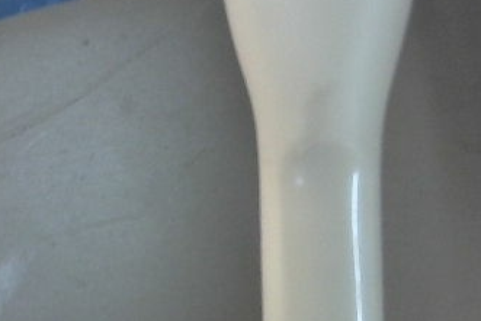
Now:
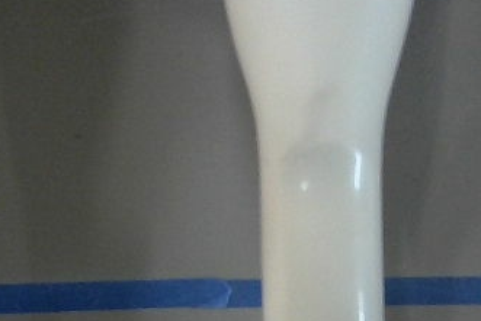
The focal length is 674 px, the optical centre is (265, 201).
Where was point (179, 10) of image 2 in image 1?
[241, 286]
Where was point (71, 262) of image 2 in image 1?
out of view
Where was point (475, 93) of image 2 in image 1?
[410, 291]
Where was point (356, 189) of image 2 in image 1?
moved
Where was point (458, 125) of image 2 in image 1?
[406, 309]
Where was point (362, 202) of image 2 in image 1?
moved
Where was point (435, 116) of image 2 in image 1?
[392, 308]
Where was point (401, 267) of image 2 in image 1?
out of view
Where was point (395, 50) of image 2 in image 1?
moved
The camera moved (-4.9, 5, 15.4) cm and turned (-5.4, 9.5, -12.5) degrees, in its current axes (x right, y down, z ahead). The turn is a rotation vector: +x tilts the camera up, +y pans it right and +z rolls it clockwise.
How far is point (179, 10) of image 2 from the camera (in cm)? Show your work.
Same point in image 1: (241, 286)
Lens distortion: small
With the camera's turn undone = (241, 286) rotated by (5.4, -9.5, 12.5) degrees = (117, 204)
Disparity in y = 204 − 10 = 194 px
Pixels from centre = 204 − 201 = 3 px
Depth = (focal length × move down − pixels from centre × move ahead) ÷ disparity = (674 × 5 − 3 × 15.4) ÷ 194 = (3370 − 46.2) ÷ 194 = 3323.8 ÷ 194 = 17.1 cm
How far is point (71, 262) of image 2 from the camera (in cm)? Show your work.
Same point in image 1: out of view, so can't triangulate
Depth ≈ 19.7 cm
